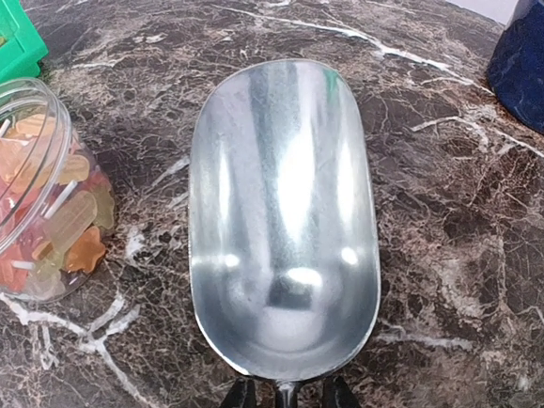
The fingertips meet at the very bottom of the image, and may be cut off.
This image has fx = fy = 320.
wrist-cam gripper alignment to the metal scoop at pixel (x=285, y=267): left by 1 millimeter; up by 29 millimeters
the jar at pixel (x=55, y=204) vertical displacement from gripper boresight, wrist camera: up by 54 millimeters
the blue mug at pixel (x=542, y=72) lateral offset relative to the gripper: right by 164 millimeters
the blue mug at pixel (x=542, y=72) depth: 146 millimeters
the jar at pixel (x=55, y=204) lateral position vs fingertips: left by 83 millimeters
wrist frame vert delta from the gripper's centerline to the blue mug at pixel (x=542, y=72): up by 113 millimeters
